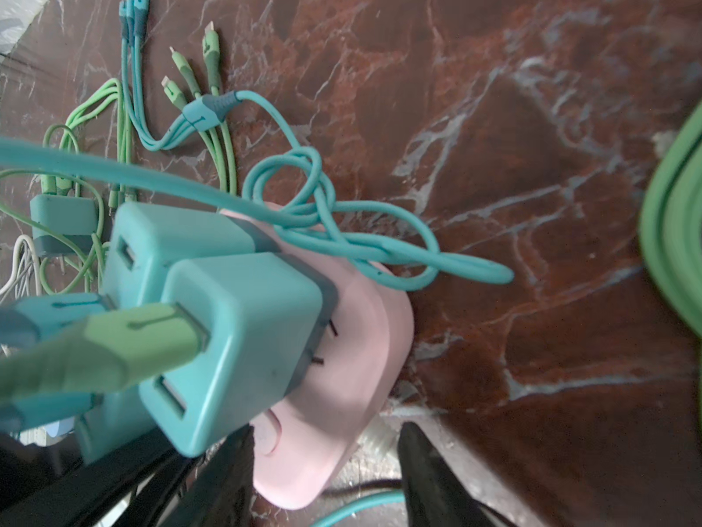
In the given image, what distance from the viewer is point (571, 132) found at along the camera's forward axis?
3.76 inches

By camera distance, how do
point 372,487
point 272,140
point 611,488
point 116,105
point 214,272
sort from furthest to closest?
point 116,105 > point 272,140 > point 372,487 > point 611,488 > point 214,272

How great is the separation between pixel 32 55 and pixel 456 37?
0.546 m

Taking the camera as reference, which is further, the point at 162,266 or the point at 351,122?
the point at 351,122

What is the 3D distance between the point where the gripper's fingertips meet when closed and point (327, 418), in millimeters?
5

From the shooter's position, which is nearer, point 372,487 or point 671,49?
point 671,49

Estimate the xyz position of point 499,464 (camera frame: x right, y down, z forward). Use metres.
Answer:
(0.049, 0.063, 0.104)

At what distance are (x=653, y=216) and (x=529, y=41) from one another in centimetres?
6.0

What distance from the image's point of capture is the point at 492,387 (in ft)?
0.344

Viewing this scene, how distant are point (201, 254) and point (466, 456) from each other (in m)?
0.109

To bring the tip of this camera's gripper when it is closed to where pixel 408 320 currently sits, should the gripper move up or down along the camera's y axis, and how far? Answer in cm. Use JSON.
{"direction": "up", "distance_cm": 3.1}

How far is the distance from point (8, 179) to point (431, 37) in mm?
639

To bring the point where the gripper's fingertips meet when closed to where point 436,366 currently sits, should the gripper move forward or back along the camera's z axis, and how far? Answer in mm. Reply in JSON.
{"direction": "forward", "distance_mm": 20}

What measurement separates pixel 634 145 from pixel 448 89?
0.182ft

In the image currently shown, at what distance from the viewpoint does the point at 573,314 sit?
9.5cm

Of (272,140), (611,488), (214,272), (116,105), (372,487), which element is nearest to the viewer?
(214,272)

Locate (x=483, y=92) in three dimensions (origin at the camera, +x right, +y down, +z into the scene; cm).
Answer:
(4.4, -5.4, 10.6)

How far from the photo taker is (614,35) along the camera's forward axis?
0.091 meters

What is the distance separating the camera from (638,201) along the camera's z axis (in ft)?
0.291

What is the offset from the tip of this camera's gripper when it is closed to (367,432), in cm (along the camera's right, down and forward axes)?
(1.7, 1.6, 3.2)

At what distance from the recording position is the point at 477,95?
0.107 m

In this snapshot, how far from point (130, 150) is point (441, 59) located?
0.752 ft

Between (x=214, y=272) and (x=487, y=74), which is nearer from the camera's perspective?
(x=214, y=272)

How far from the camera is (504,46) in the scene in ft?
0.339

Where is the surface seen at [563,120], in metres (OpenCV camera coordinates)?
(0.063, -0.040, 0.096)

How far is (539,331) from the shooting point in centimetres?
9.9

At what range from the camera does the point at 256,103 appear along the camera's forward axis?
15.7cm
